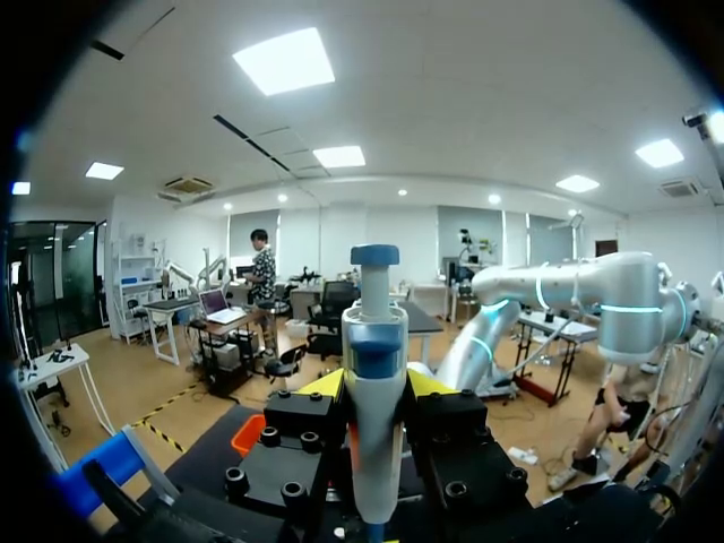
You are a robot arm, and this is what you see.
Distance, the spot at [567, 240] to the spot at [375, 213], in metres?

5.089 metres

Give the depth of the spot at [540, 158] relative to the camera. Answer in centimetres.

220.7 centimetres

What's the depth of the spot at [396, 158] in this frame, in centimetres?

292.3 centimetres

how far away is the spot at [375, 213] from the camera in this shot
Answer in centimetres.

508.2 centimetres

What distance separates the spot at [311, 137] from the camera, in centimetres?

222.8 centimetres

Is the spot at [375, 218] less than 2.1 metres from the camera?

No

